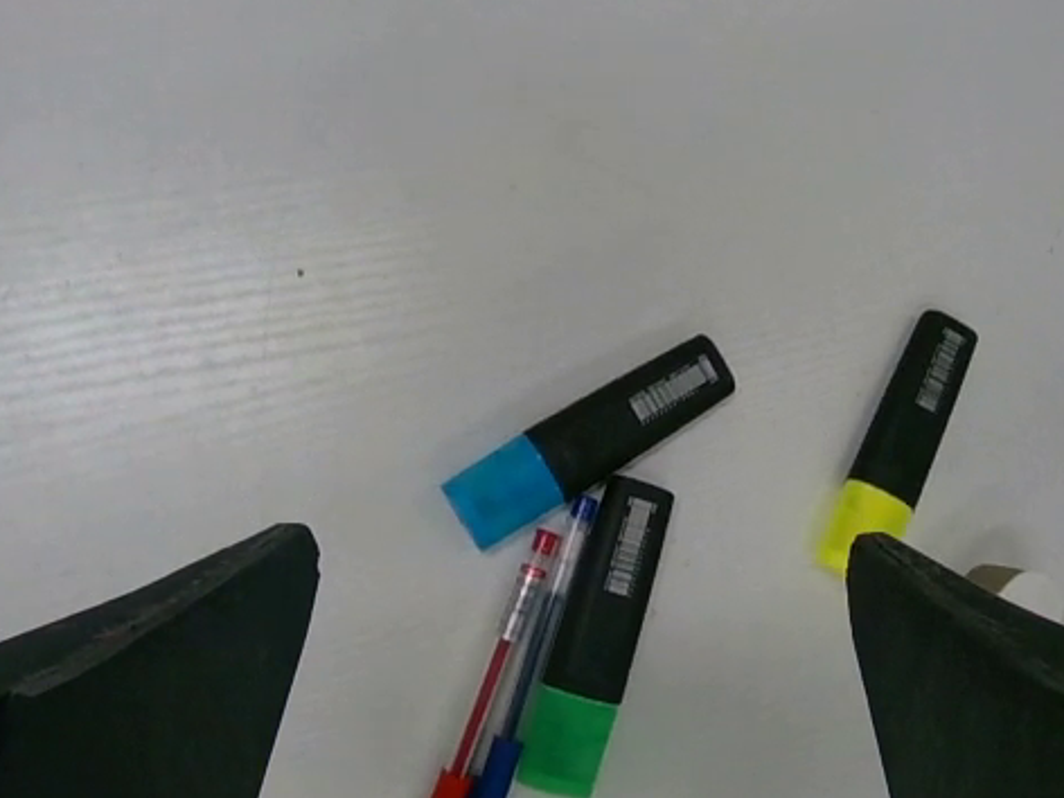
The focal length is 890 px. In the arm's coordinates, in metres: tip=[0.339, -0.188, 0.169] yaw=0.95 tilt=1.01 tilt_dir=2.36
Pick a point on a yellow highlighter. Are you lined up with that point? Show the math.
Yellow highlighter: at (891, 467)
Going straight down, the gripper lands at: (485, 545)
Offset right in the image: about 0.141 m
Offset up in the image: about 0.028 m
Image right, in the arm's axes = (cos(yaw), sin(yaw)) = (cos(0.95), sin(0.95)) = (0.582, 0.813)
Image up, in the arm's axes = (-sin(yaw), cos(yaw)) = (-0.813, 0.582)
Move = offset right * image right + offset up * image up = 0.141 * (0.582, 0.813) + 0.028 * (-0.813, 0.582) = (0.059, 0.131) m
New position = tip + move = (0.339, -0.188) + (0.059, 0.131) = (0.398, -0.057) m
Length of the move = sqrt(0.059^2 + 0.131^2) = 0.144 m
Lined up (within 0.02 m)? 0.144 >= 0.02, so no
